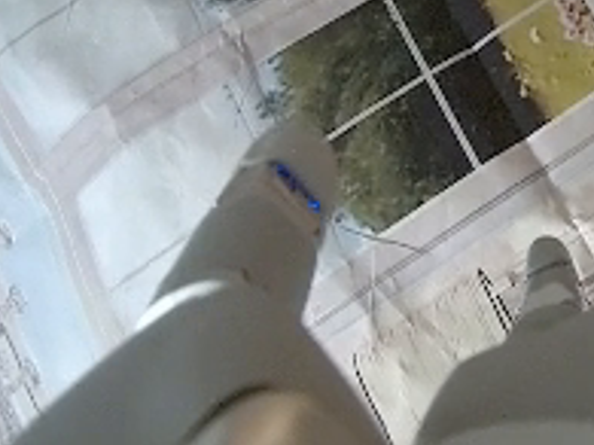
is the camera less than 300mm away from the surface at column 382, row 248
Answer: No.
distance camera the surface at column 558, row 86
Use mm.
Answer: 451
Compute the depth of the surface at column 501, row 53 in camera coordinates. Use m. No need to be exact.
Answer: 0.47
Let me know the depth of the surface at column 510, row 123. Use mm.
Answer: 465
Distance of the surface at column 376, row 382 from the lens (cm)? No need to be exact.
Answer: 51
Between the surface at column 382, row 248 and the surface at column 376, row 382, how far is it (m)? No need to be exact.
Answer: 0.09
